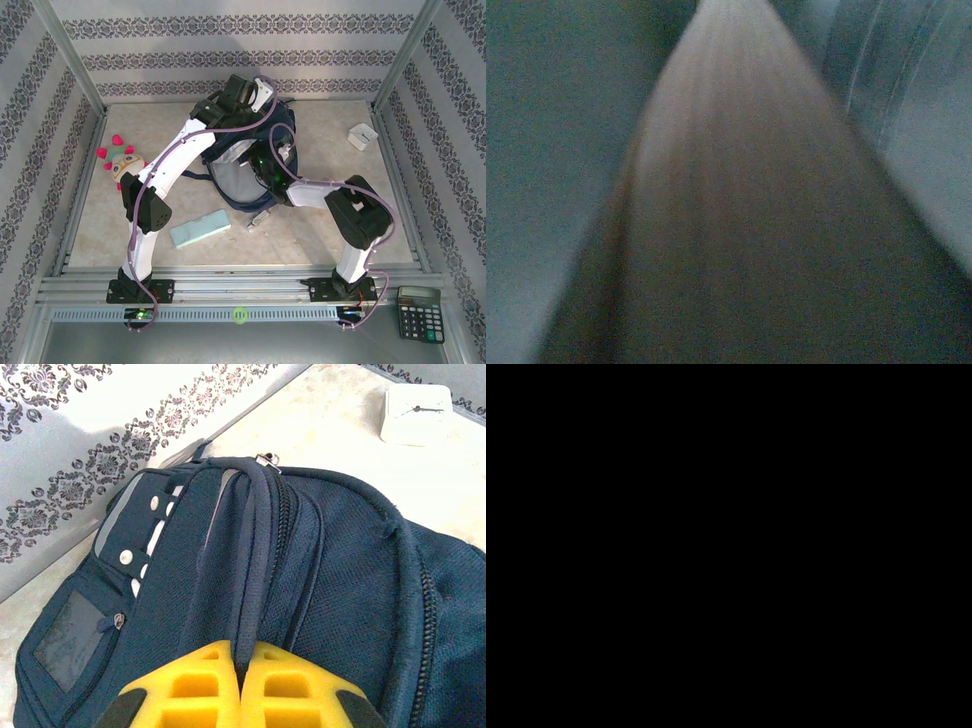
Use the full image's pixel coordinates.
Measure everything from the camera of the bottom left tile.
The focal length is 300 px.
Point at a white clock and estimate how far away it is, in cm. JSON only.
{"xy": [415, 413], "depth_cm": 43.5}
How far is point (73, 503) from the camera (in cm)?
41.8
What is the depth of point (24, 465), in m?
0.343
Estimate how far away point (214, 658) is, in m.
0.080
